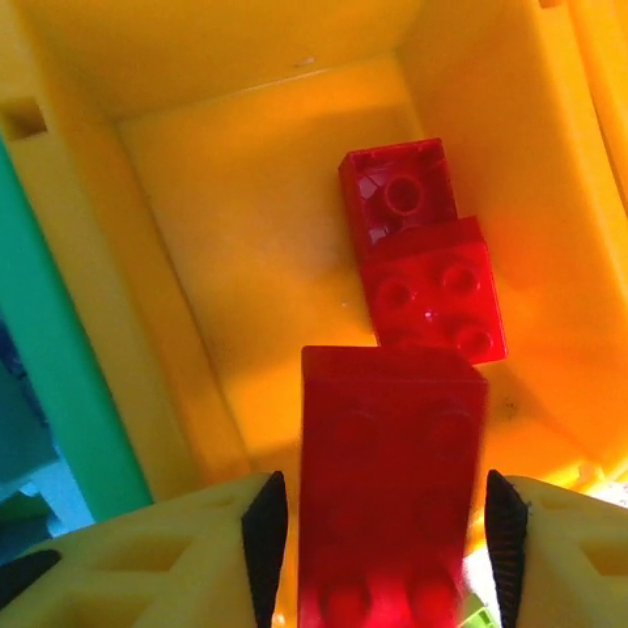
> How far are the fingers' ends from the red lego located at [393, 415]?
18 millimeters.
